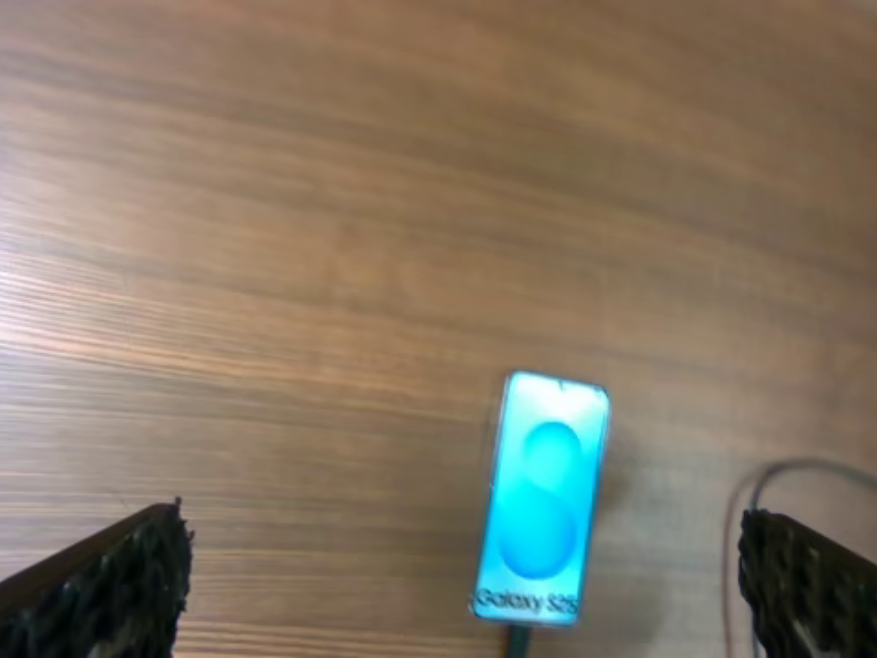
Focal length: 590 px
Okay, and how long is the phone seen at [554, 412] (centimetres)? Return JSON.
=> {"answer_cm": 14.6}
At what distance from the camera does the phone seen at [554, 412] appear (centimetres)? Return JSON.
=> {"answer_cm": 36.5}
